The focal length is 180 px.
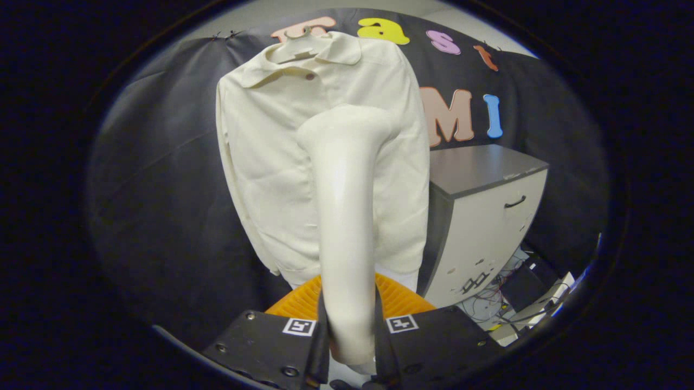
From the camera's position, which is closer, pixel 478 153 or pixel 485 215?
pixel 485 215

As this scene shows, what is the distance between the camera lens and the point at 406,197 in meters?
0.292

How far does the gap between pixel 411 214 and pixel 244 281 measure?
504mm

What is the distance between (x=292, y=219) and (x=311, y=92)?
10.10 inches

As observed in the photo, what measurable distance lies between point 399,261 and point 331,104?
14.13 inches

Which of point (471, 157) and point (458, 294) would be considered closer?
point (471, 157)

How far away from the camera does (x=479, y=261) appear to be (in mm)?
445

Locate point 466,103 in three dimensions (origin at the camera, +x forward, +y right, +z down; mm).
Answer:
(542, 511, -505)

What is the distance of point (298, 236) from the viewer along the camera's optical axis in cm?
33.2

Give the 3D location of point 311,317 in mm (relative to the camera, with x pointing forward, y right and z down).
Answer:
(77, -22, 74)

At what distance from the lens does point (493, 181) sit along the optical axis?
28.4 centimetres

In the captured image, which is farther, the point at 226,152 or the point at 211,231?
the point at 211,231

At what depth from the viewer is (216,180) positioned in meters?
0.382

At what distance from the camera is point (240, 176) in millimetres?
275

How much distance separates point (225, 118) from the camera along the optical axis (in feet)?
0.719

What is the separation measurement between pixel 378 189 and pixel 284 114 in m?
0.210

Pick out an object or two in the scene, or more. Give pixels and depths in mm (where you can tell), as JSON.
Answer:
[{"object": "cream garment steamer", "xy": [347, 216]}, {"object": "white cabinet", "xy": [488, 216], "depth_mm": 329}, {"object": "hanger", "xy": [295, 46]}, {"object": "cream-coloured jacket", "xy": [271, 157], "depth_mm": 267}]

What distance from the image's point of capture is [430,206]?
357mm
